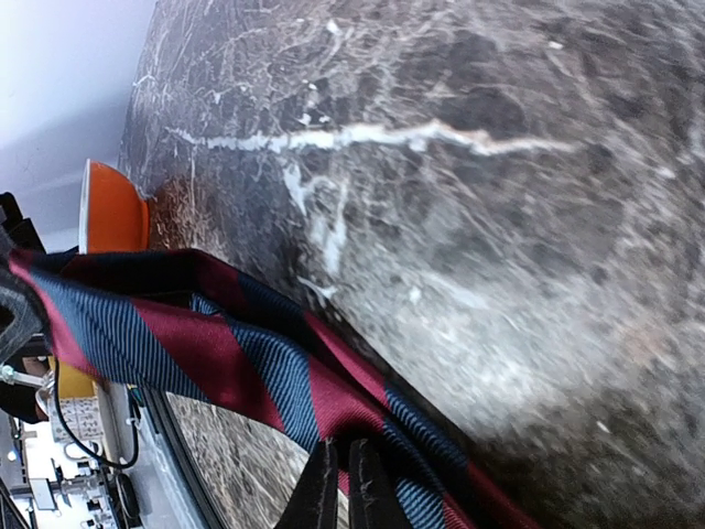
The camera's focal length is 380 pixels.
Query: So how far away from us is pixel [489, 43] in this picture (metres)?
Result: 0.069m
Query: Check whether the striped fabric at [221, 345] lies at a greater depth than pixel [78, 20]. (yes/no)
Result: no
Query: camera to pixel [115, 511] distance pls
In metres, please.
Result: 2.063m
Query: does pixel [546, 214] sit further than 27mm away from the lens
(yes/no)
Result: yes
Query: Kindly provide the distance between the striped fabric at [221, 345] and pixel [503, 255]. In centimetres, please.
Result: 7.4cm
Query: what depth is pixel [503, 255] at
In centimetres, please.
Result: 7.0cm
